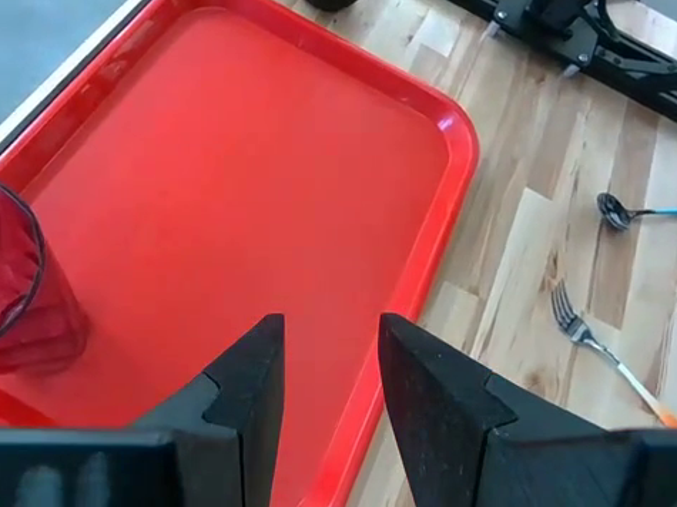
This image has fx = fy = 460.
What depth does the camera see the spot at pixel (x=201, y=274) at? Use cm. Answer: Approximately 37.4 cm
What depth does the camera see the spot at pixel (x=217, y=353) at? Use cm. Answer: Approximately 35.5 cm
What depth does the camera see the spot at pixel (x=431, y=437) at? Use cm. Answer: Approximately 7.9 cm
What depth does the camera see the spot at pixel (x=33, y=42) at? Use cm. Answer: Approximately 134.9 cm
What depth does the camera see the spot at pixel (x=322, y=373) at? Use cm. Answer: Approximately 37.3 cm
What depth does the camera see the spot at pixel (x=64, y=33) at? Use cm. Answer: Approximately 138.8 cm
